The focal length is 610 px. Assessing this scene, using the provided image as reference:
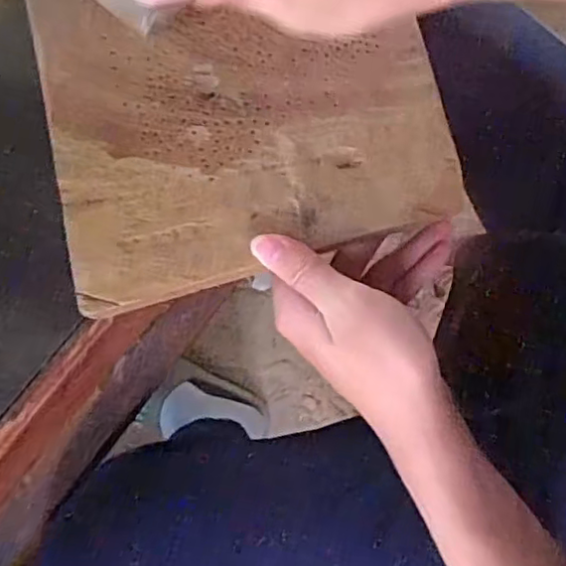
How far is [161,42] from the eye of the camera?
35.9 centimetres

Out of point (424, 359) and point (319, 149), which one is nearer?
point (424, 359)

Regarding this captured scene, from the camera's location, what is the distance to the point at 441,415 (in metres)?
0.305

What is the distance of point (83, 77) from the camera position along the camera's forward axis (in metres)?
0.358

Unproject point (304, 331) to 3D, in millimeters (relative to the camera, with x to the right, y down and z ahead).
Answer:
(13, 23, 333)

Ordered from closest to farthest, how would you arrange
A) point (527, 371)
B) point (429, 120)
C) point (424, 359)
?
point (424, 359), point (429, 120), point (527, 371)

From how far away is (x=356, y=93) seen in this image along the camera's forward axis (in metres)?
0.347

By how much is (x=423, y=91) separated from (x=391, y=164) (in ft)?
0.161

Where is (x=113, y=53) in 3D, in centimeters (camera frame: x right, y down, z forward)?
(-9.8, -13.6, 35.9)

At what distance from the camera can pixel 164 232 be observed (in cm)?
34.4

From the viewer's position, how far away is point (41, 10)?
36.0cm

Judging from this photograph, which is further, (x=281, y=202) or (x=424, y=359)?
(x=281, y=202)

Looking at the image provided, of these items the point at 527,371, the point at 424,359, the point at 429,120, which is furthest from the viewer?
the point at 527,371

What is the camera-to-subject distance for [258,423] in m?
0.982

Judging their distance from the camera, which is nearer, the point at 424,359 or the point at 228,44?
the point at 424,359

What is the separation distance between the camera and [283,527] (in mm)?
504

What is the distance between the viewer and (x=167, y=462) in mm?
526

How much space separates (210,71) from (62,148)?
0.303 feet

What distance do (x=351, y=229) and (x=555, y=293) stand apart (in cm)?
18.5

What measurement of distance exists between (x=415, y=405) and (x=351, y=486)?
243 millimetres

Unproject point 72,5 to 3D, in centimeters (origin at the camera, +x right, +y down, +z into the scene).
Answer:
(-12.3, -16.5, 36.1)

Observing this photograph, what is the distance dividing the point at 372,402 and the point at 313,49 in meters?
0.203

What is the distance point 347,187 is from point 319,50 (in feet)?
0.286
